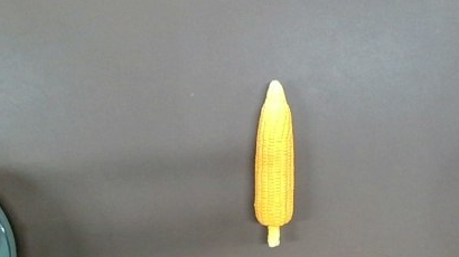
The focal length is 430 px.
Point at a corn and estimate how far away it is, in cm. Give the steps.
Position in the image: (275, 137)
Endpoints: (272, 246), (277, 81)
Apparent size = sqrt((277 - 272)^2 + (246 - 81)^2) = 165 px
Actual size: about 20.6 cm
Depth = focal length * actual size / apparent size = 430 * 20.6 / 165 = 53.7 cm
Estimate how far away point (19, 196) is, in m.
0.578
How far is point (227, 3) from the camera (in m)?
0.534
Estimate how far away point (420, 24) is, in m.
0.532
